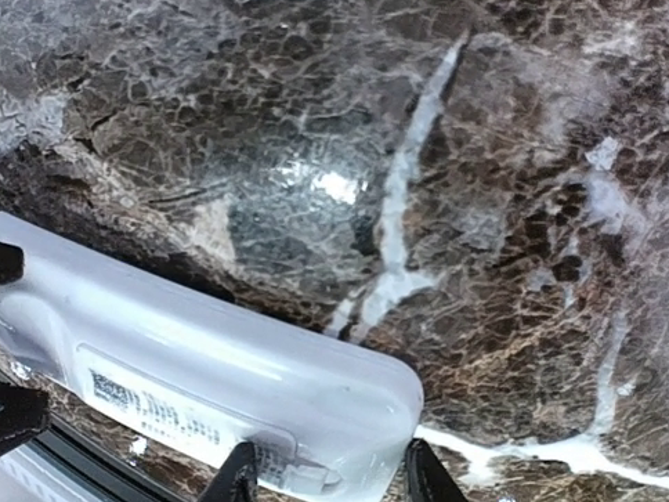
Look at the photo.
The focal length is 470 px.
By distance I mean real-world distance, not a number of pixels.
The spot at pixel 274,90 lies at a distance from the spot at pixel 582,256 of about 6cm.
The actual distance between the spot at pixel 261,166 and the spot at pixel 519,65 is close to 5cm.
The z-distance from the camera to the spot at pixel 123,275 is 10cm.
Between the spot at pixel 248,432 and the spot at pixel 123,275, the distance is 5cm.
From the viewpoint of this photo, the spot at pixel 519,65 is 7cm away.
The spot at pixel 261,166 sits 9cm from the camera.
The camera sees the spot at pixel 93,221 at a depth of 11cm.
